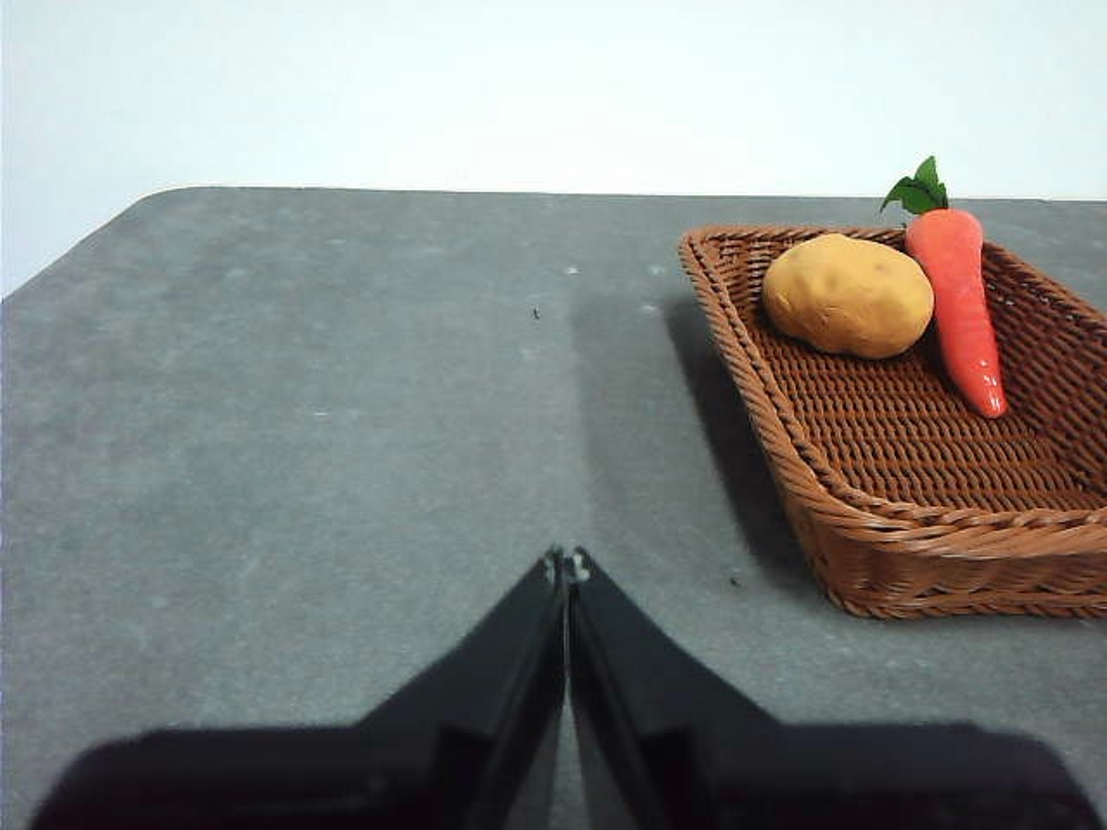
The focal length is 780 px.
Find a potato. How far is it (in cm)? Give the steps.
Pixel: (848, 294)
Endpoints: (764, 276), (929, 316)
Size in the image = √((929 − 764)² + (316 − 276)²) = 170 px
Real size ≈ 8.9 cm
Depth = focal length × real size ÷ size in the image = 780 × 8.9 ÷ 170 = 40.8 cm
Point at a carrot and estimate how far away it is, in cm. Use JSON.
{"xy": [947, 234], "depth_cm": 44.4}
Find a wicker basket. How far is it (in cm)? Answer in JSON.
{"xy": [927, 509], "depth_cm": 24.7}
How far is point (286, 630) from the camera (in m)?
0.271
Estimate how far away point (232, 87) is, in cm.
66.6
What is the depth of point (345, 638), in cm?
26.9
